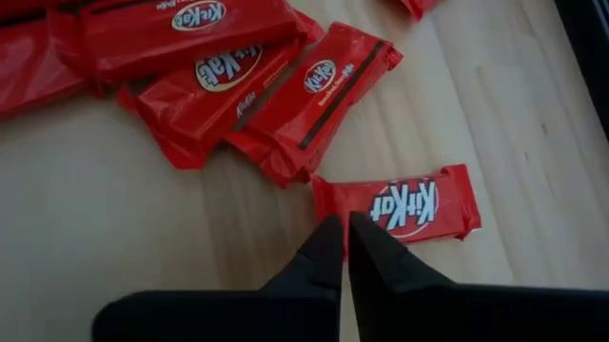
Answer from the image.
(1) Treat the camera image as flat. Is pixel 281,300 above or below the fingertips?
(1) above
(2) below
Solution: 2
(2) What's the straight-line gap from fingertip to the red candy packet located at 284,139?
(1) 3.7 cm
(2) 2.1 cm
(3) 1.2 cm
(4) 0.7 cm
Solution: 1
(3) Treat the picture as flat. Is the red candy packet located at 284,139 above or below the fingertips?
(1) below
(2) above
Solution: 2
